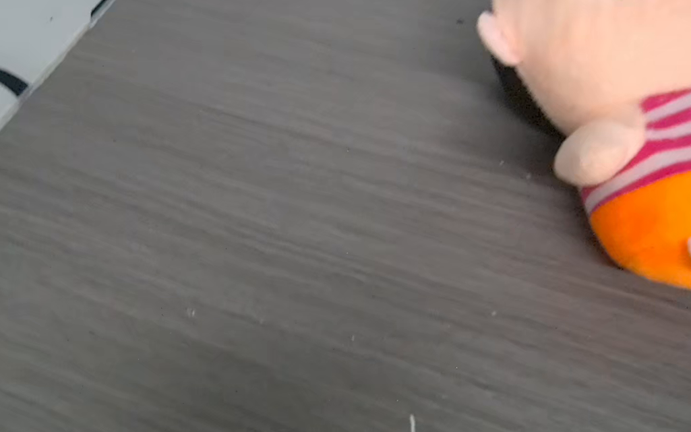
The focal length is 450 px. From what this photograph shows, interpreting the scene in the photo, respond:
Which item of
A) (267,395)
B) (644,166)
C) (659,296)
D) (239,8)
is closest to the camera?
(267,395)

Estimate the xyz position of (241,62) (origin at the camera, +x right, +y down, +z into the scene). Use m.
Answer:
(-0.069, -0.092, 0.289)

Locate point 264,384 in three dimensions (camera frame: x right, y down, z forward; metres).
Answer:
(-0.033, 0.064, 0.177)

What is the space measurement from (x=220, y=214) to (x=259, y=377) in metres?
0.080

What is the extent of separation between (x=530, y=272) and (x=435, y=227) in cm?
4.6

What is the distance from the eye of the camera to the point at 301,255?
21.3cm

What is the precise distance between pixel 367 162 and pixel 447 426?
0.129 meters

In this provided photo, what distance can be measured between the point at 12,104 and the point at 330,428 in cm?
29.9

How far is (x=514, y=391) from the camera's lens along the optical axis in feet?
0.634

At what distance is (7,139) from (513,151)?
28.4 centimetres

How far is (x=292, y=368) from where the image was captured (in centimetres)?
18.2

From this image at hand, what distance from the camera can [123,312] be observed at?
183mm

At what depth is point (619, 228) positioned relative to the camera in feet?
0.697

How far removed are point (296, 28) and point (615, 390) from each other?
0.858ft

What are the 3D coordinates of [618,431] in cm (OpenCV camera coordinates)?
(10.3, 7.9, 19.1)

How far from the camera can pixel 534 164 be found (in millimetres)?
266

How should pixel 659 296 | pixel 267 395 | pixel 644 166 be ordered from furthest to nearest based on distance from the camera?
pixel 659 296, pixel 644 166, pixel 267 395

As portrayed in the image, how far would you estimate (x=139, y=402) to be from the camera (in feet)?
0.537

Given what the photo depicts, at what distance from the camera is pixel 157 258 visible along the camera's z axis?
20.1cm

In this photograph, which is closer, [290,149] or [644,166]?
[644,166]

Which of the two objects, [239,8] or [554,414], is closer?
[554,414]

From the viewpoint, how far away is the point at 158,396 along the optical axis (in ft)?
0.546
